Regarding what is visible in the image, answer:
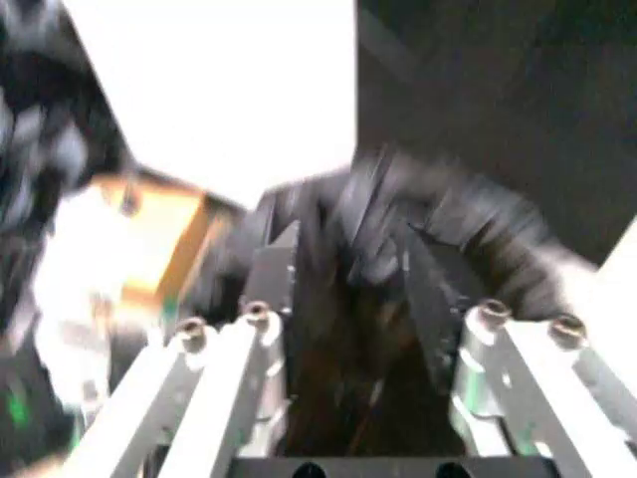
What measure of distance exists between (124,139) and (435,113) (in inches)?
30.52

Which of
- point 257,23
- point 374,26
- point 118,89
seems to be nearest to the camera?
point 374,26

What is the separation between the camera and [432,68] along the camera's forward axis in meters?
0.340

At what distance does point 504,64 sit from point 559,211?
0.146 m

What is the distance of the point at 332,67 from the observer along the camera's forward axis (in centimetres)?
43.5

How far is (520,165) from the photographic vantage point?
1.162ft

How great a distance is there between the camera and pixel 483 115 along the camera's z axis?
345 mm

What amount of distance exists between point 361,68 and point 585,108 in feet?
0.709

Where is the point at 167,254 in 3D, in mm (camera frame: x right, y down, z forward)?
(-288, 20, 636)

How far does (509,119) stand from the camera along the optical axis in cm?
33.4

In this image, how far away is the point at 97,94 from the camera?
0.791 meters

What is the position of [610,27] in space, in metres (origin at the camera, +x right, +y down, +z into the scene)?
(0.238, -0.128, 0.256)

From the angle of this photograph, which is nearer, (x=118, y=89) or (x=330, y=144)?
(x=330, y=144)

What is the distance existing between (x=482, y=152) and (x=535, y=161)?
0.175 feet

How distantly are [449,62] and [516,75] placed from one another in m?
0.062

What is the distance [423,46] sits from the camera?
1.086ft

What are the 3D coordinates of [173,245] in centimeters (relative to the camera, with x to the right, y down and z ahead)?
(-28.0, 0.7, 64.5)

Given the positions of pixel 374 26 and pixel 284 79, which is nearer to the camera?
pixel 374 26

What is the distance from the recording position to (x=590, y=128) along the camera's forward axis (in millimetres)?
298

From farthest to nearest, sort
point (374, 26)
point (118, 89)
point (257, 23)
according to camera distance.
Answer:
point (118, 89) → point (257, 23) → point (374, 26)

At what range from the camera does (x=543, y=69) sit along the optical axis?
0.293 metres

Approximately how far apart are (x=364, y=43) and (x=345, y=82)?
0.292 ft

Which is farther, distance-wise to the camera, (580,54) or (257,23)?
(257,23)
